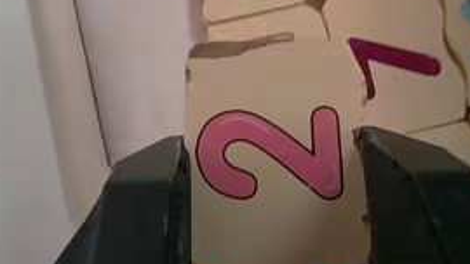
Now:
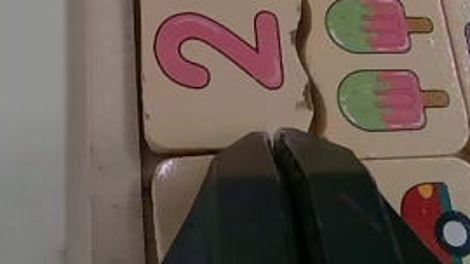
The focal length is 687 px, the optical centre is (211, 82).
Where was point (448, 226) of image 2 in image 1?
hidden
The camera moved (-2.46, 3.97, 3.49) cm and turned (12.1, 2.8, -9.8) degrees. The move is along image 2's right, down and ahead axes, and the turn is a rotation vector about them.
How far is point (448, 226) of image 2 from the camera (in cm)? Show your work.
Match in image 1: hidden, so can't triangulate
Depth by eye ≈ 10.9 cm
